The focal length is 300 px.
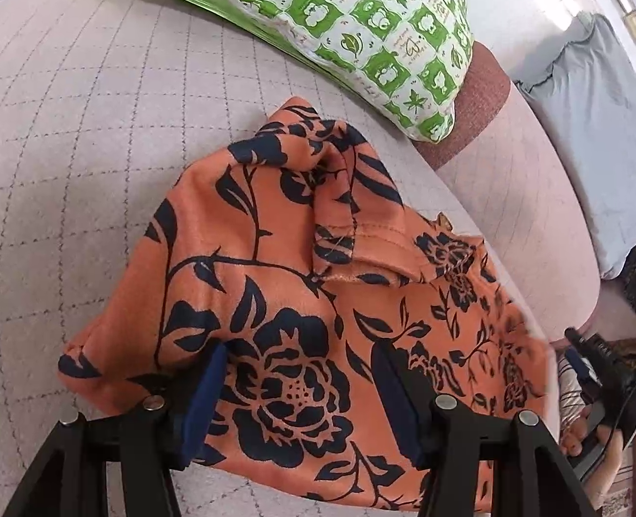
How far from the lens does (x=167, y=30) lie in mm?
195

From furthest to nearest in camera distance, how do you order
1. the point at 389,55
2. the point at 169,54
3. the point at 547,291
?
the point at 547,291 > the point at 389,55 > the point at 169,54

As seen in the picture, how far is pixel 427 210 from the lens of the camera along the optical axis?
1.112ft

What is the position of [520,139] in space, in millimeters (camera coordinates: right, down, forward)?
(342, -199, 391)

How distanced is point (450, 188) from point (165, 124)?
435 millimetres

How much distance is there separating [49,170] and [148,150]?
6.2 cm

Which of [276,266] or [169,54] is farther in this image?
[169,54]

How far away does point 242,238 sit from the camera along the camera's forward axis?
4.78 inches

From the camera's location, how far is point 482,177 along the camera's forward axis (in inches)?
16.97

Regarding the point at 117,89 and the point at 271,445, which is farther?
the point at 117,89

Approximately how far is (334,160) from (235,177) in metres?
0.063

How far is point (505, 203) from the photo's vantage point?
1.459 feet

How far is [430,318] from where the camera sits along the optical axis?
0.701 ft

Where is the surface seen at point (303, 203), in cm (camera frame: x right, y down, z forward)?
(-0.7, -2.8, 15.4)

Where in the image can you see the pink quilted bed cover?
[30, 175]

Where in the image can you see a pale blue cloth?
(601, 135)

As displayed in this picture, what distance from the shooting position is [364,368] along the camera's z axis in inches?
5.81

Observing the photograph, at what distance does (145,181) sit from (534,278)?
2.199 feet

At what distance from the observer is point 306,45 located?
245mm
